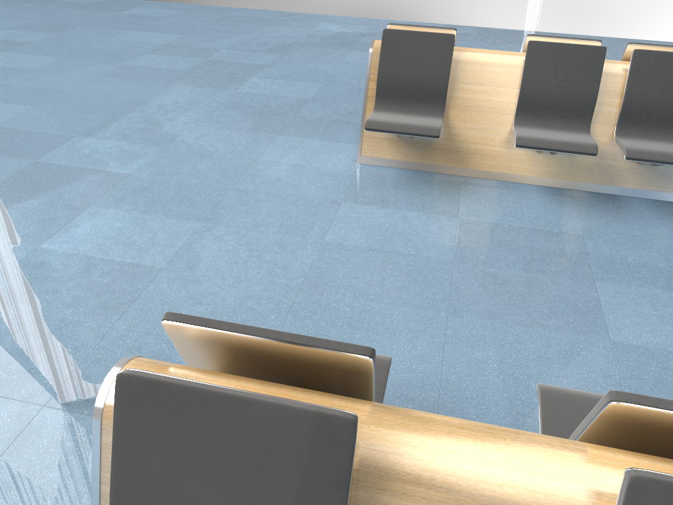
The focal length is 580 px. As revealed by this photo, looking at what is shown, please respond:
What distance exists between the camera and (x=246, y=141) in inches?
179

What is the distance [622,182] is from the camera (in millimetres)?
3937

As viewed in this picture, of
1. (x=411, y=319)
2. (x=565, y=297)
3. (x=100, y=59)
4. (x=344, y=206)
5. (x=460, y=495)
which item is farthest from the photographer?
(x=100, y=59)

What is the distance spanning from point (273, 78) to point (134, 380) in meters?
5.26

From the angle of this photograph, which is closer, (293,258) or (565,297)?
(565,297)

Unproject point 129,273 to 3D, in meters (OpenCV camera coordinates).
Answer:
(-1.06, 0.11, 3.00)

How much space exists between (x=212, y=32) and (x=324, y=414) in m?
7.50

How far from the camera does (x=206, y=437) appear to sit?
1141 mm

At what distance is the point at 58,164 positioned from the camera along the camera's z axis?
160 inches

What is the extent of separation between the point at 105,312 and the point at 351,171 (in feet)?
6.66

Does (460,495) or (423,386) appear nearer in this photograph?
(460,495)

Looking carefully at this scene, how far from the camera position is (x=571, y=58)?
3.79 m

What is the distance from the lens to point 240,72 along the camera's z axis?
614cm

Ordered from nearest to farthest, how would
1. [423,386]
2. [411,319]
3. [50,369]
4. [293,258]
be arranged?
[50,369], [423,386], [411,319], [293,258]

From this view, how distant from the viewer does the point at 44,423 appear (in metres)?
2.16

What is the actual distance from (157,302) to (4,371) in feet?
2.27

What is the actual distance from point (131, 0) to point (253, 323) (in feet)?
28.2

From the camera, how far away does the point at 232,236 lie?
3.33 m

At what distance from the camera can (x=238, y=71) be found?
6181 mm

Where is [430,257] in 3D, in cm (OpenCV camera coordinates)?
(52, 3, 322)

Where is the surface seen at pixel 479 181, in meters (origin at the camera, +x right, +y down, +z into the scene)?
(1.00, -0.49, 4.06)

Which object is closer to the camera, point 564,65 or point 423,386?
point 423,386

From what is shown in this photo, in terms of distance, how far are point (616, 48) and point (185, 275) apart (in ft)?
23.0
